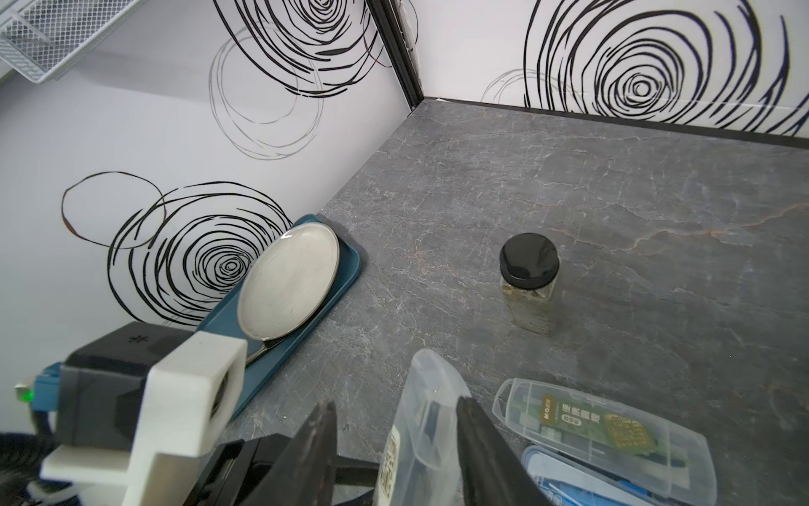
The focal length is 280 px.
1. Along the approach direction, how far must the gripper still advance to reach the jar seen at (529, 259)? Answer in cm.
That'd be 13.0 centimetres.
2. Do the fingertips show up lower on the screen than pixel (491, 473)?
No.
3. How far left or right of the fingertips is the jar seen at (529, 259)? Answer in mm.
Just about 101 millimetres to the right.
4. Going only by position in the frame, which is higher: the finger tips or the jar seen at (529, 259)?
The jar seen at (529, 259) is higher in the frame.
